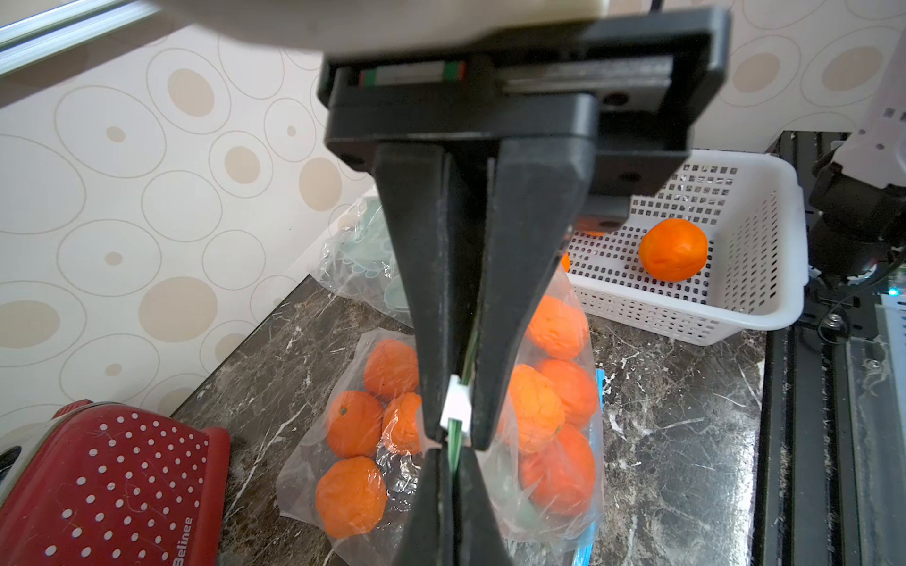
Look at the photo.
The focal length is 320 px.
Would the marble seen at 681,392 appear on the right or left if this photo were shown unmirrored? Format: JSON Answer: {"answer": "right"}
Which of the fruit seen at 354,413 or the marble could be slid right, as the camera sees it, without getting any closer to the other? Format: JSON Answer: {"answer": "the marble"}
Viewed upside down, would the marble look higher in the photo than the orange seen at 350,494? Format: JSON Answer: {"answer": "no"}
